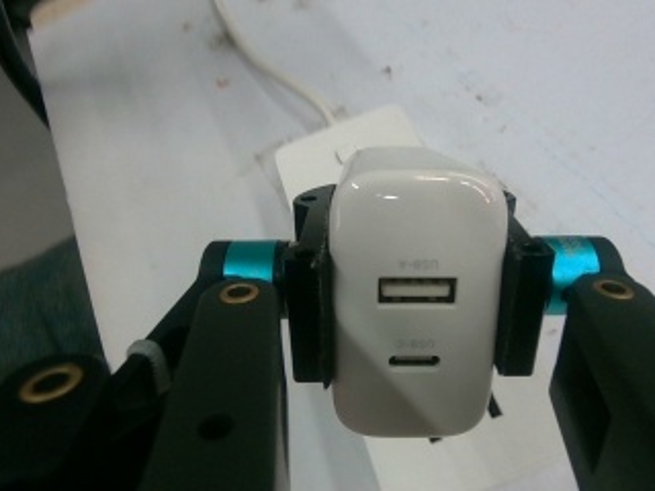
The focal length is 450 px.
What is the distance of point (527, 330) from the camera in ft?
0.290

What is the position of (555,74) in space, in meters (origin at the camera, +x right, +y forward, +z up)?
(0.156, 0.291, 0.117)

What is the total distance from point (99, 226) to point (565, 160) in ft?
1.037

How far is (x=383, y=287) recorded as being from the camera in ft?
0.293

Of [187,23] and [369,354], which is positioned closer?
[369,354]

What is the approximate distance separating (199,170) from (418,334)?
0.269 metres

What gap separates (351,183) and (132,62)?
395mm

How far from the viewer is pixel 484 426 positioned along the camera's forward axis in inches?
7.13

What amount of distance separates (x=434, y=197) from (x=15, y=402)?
71 mm

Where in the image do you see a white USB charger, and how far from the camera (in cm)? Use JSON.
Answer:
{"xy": [416, 297], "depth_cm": 8.9}

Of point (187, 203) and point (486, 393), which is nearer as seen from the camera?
point (486, 393)

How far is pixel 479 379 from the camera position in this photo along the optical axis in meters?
0.094

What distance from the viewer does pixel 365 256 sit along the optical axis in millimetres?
88

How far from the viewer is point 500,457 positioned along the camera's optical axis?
17.5 centimetres

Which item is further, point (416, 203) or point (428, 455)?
point (428, 455)

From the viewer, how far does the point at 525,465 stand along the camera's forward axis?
17.2cm

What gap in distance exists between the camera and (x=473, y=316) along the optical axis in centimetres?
8.9

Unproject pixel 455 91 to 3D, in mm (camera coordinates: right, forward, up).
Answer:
(90, 305, 108)
